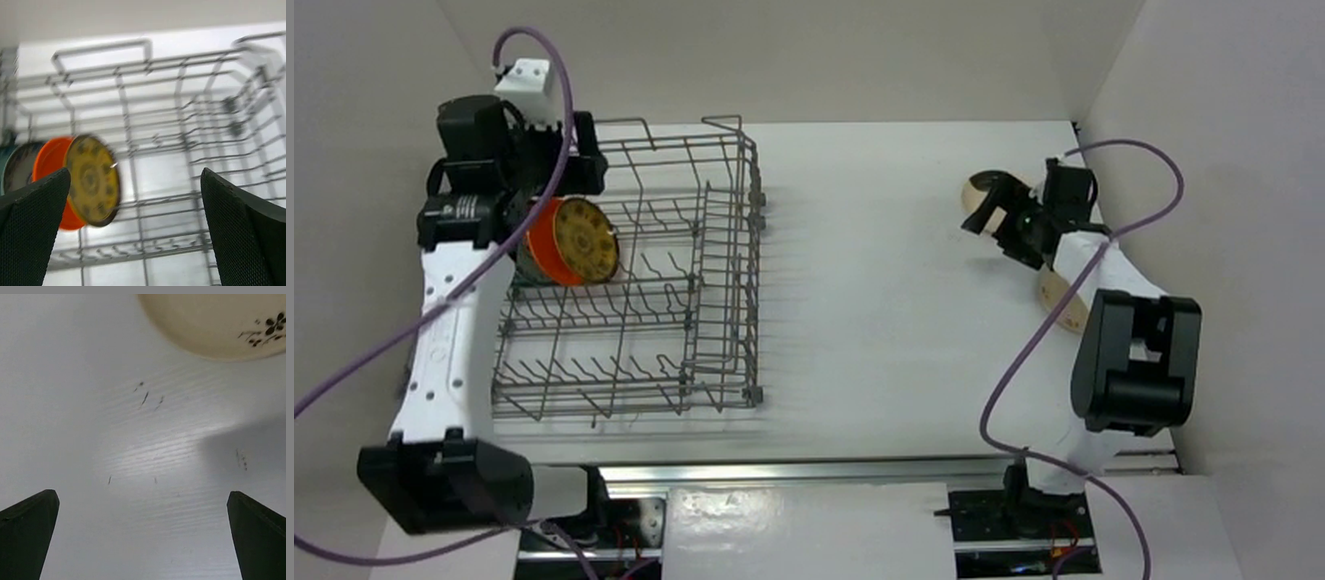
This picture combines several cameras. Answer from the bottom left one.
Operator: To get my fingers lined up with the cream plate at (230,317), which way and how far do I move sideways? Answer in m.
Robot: right by 0.056 m
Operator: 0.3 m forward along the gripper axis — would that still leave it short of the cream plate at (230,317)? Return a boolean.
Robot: false
